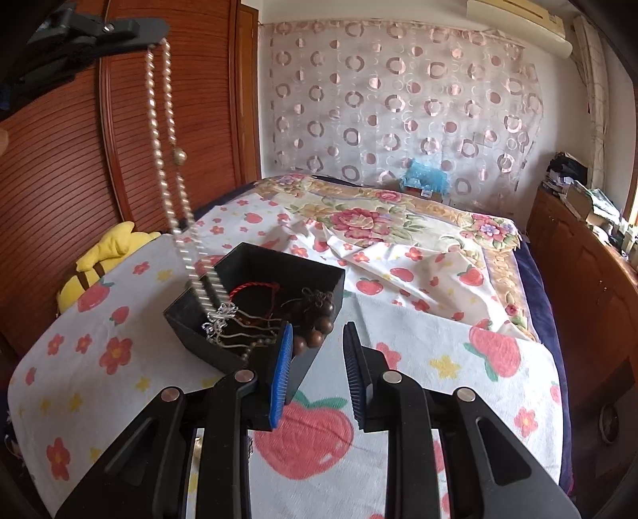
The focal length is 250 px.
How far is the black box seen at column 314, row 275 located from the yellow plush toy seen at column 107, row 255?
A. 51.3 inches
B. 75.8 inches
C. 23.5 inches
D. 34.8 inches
C
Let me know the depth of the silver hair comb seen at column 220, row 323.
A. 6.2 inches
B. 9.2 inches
B
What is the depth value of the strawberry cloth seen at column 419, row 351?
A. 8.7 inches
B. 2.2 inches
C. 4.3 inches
A
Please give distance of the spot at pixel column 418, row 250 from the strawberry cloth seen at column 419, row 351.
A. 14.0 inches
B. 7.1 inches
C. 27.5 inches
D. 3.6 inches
C
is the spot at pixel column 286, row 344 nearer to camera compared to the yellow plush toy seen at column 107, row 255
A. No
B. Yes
B
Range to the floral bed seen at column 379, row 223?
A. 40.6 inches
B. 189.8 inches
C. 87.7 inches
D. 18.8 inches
A
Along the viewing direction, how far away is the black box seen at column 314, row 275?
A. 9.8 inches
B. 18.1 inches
A
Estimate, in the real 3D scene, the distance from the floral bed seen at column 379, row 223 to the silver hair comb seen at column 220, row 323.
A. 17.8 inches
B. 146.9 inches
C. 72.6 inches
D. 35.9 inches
D
